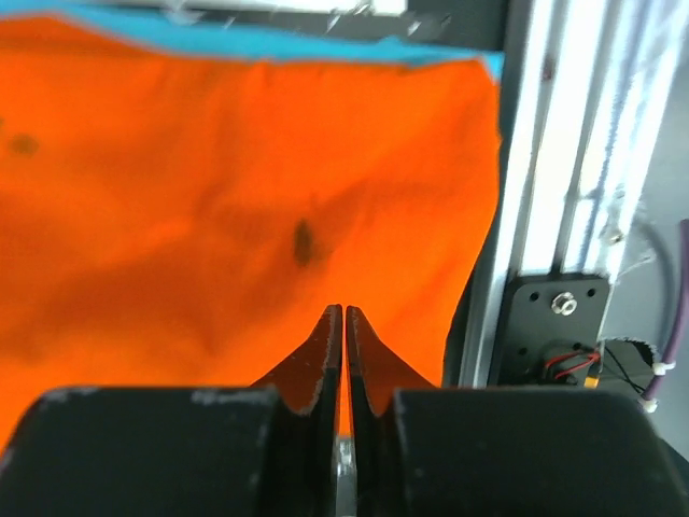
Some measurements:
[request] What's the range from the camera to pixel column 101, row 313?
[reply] approximately 6.5 in
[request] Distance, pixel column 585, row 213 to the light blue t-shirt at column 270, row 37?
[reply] approximately 8.0 in
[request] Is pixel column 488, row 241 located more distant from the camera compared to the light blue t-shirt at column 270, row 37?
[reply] yep
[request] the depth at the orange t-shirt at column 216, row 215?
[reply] approximately 6.5 in
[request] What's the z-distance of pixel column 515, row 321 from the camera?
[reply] approximately 10.5 in
